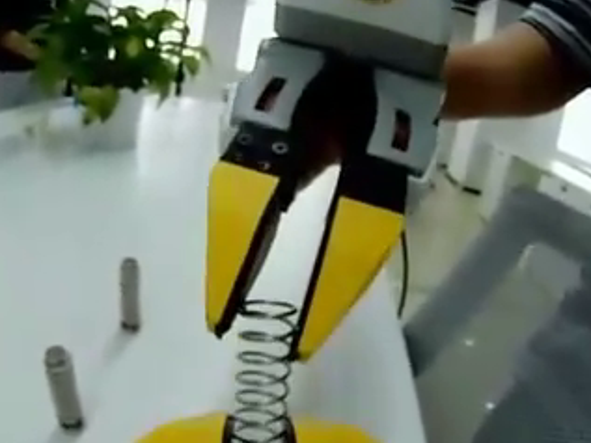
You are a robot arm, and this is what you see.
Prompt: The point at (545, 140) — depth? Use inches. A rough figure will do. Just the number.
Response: 138

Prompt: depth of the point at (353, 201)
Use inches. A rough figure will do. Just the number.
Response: 5

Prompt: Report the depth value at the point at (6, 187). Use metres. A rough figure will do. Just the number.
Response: 0.47

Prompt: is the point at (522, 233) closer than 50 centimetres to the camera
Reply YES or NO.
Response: YES

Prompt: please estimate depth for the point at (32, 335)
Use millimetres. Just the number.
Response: 232

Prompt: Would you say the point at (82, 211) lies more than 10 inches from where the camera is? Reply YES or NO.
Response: YES

